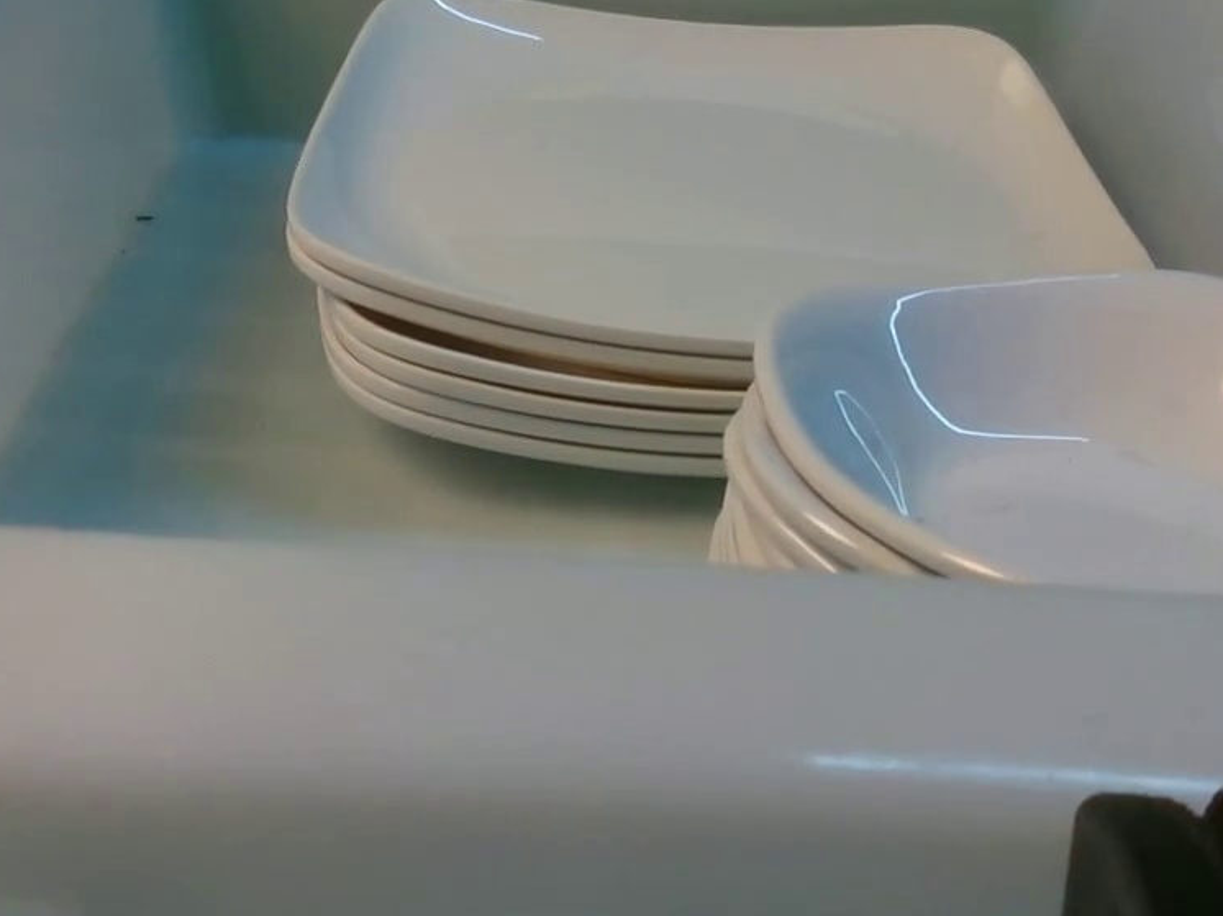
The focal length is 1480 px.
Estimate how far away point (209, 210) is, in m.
0.530
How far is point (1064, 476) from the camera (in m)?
0.291
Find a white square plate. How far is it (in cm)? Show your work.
Position in the image: (591, 176)
Endpoints: (306, 149), (1117, 214)
Size in pixels = √((1117 − 306)² + (214 − 149)²) = 814 px
True size ≈ 24.0 cm
Depth = focal length × true size / size in pixels = 1480 × 24.0 / 814 = 43.6 cm
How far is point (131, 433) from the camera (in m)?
0.416
